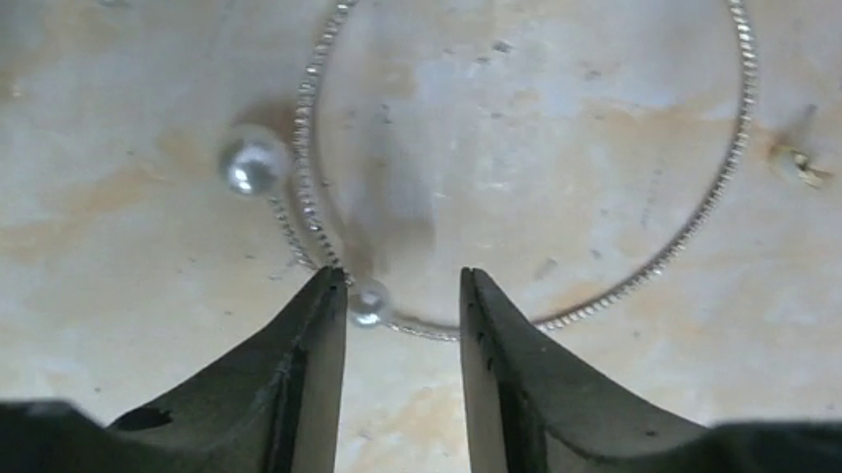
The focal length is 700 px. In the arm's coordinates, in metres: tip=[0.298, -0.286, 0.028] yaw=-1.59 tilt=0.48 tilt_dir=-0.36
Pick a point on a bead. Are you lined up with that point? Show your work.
Bead: pixel (256, 156)
Where the gripper would land: (387, 241)
Gap right in the image: about -0.027 m
Gap up in the image: about 0.022 m
Image right, in the arm's axes = (cos(yaw), sin(yaw)) = (cos(-1.59), sin(-1.59)) = (-0.019, -1.000)
Image up, in the arm's axes = (-sin(yaw), cos(yaw)) = (1.000, -0.019)
Move = gap right * image right + gap up * image up = -0.027 * (-0.019, -1.000) + 0.022 * (1.000, -0.019) = (0.023, 0.027) m
Target = tip + move = (0.298, -0.286) + (0.023, 0.027) = (0.321, -0.259) m
Distance to move = sqrt(0.023^2 + 0.027^2) = 0.035 m
Lined up (within 0.02 m)? 0.035 >= 0.02, so no
